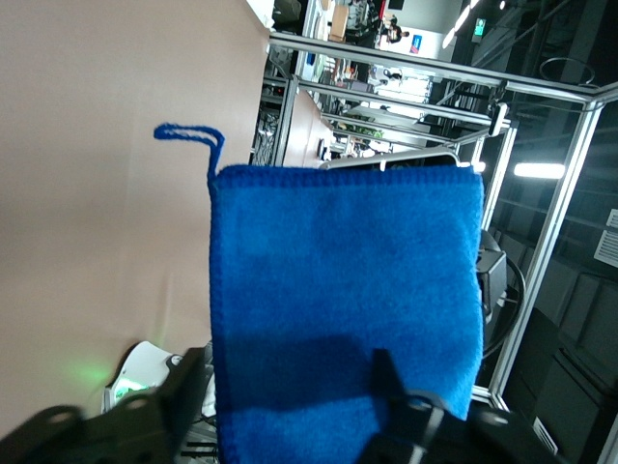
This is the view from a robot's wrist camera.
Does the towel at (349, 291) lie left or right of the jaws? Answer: Right.
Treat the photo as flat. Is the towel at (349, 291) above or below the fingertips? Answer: Above.
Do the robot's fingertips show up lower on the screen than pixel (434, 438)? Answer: No.
